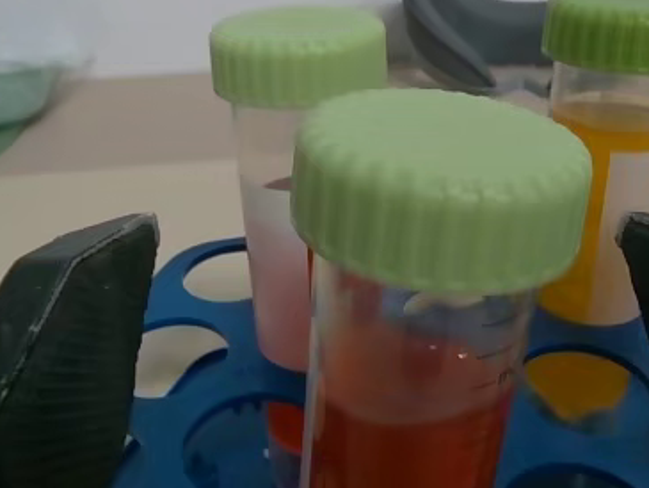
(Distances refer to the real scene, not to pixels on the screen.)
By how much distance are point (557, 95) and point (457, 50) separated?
322 mm

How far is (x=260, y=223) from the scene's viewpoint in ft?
0.493

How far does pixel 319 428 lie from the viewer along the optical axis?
9.3cm

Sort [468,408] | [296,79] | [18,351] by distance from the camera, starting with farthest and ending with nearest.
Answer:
[296,79] > [468,408] > [18,351]

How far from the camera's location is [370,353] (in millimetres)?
82

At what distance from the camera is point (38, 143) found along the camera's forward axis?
447 millimetres

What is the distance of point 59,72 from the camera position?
0.549 meters

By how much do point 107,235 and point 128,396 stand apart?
20mm

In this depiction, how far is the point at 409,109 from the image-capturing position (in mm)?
85

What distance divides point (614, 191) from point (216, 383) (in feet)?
0.317

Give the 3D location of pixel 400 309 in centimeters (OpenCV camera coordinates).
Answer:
(0.8, 0.7, 7.7)

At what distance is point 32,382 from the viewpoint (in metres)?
0.064

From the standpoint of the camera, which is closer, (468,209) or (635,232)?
(468,209)

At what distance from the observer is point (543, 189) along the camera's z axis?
0.228 feet

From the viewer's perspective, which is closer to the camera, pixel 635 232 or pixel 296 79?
pixel 635 232

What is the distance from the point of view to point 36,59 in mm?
557

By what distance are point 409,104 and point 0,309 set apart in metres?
0.051

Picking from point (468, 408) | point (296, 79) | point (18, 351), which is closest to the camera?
point (18, 351)

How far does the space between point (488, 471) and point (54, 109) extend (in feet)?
1.566

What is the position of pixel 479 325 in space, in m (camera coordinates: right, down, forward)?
(0.017, 0.009, 0.078)

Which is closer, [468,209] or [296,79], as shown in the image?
[468,209]

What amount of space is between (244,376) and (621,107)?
0.099 metres

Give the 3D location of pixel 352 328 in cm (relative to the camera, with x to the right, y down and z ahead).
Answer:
(0.3, 0.9, 8.2)
